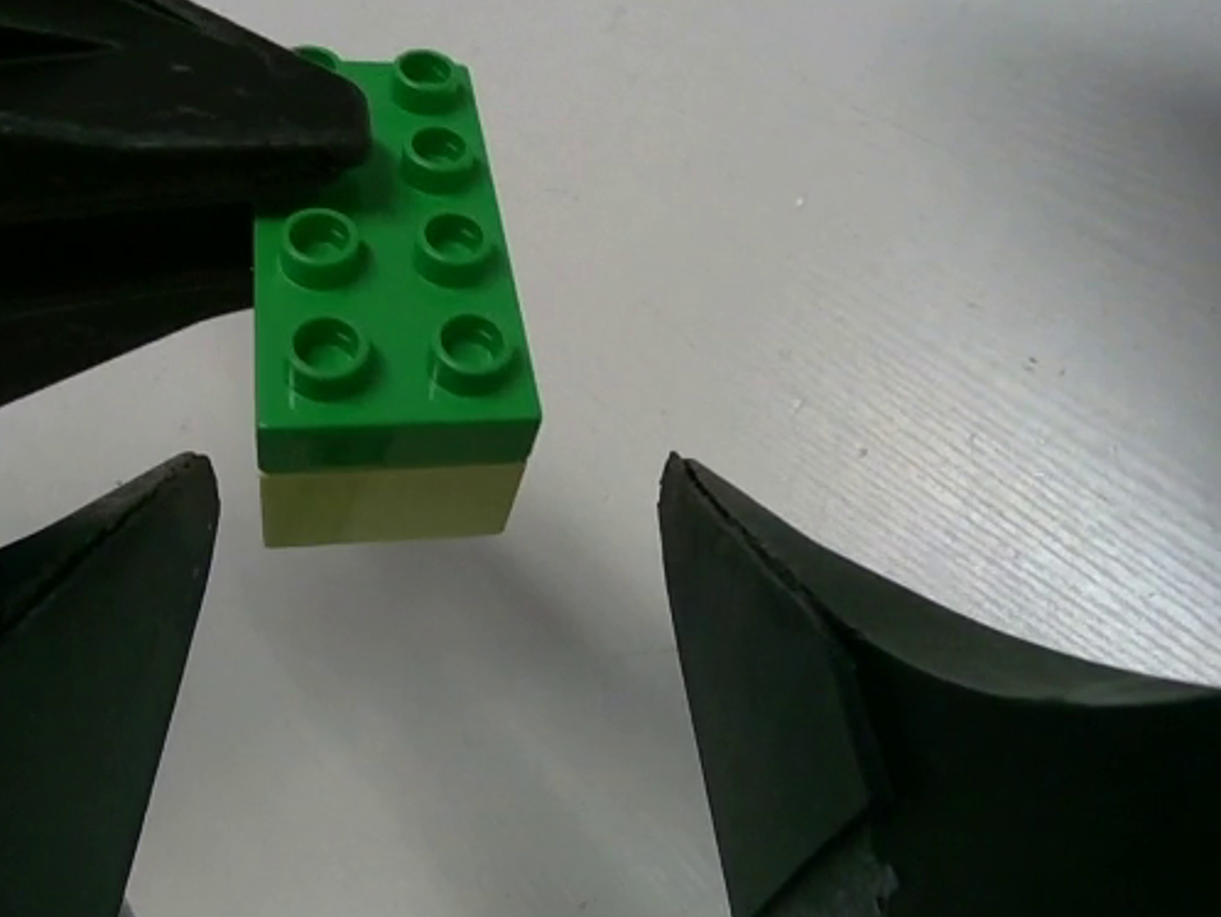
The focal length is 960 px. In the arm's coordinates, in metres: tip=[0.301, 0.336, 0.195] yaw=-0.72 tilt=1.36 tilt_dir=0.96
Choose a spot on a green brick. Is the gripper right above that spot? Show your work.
Green brick: at (391, 324)
Spot straight below the gripper: (435, 481)
Gap right in the image ≈ 0.016 m (measured in the arm's xy plane; from this camera angle, the point appears left of the landing spot)
Gap up in the image ≈ 0.005 m
Image right, in the arm's axes = (cos(yaw), sin(yaw)) = (cos(-0.72), sin(-0.72)) = (0.752, -0.659)
Image up, in the arm's axes = (-sin(yaw), cos(yaw)) = (0.659, 0.752)
Move = gap right × image right + gap up × image up = 0.016 × (0.752, -0.659) + 0.005 × (0.659, 0.752) = (0.015, -0.007) m
Target = tip + move = (0.301, 0.336) + (0.015, -0.007) = (0.316, 0.329) m
Length of the move = √(0.015² + (-0.007)²) = 0.017 m
Lined up (within 0.02 m)? 0.017 < 0.02, so yes
